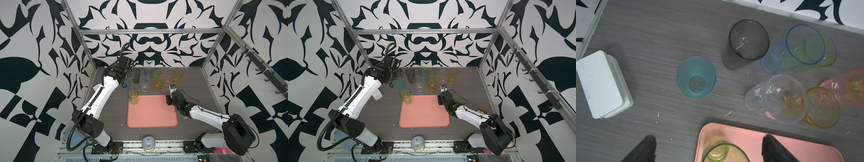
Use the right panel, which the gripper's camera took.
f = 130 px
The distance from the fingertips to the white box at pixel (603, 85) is 0.32 metres.
